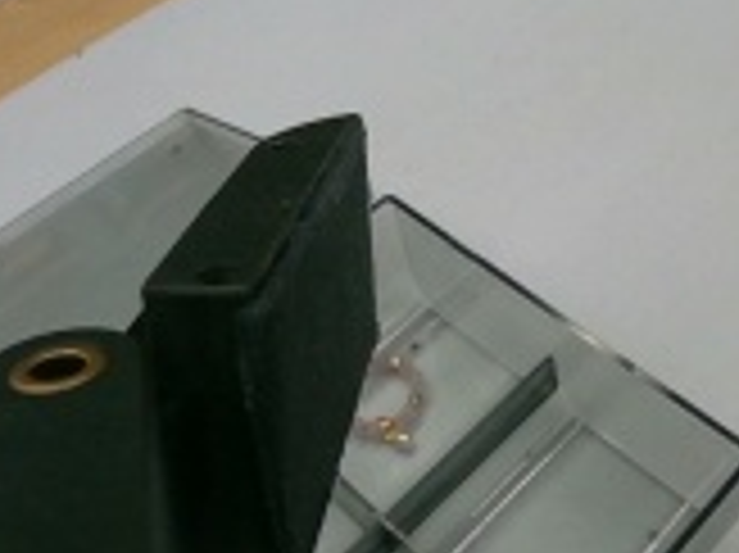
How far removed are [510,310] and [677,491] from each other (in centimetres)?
6.5

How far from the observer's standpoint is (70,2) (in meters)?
0.47

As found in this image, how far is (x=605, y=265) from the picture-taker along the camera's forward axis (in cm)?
30.3

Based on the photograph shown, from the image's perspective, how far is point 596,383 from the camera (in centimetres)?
24.6

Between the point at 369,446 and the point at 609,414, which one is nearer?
the point at 609,414

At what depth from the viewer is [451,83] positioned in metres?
0.37

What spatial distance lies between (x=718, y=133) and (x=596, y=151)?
1.71 inches

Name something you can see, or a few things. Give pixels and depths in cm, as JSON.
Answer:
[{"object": "small earring", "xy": [396, 392], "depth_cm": 29.0}]

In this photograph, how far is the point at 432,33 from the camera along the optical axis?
1.275 feet

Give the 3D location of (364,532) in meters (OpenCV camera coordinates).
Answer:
(0.000, 0.065, 0.255)

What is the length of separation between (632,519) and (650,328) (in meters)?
0.06

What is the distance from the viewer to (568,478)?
10.24 inches

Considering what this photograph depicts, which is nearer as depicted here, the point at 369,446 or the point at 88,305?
the point at 369,446

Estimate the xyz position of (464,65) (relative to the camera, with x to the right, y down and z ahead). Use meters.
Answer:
(0.037, -0.081, 0.374)

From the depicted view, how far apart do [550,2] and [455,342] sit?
6.52 inches

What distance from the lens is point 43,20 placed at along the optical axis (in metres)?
0.47

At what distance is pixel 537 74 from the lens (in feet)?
1.19

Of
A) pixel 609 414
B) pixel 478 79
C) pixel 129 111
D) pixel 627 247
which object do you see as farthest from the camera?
pixel 129 111
